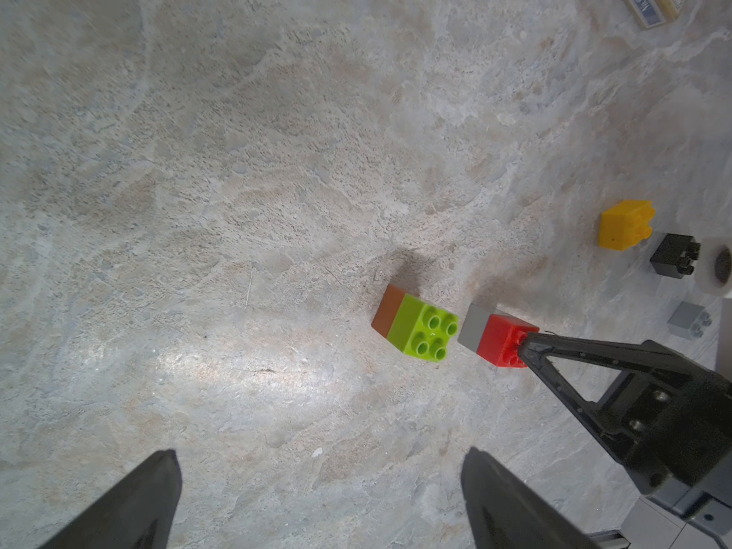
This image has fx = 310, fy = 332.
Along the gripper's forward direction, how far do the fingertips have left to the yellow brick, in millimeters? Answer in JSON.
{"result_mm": 189}

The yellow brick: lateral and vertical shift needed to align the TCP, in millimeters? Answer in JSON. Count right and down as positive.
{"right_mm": 257, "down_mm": -13}

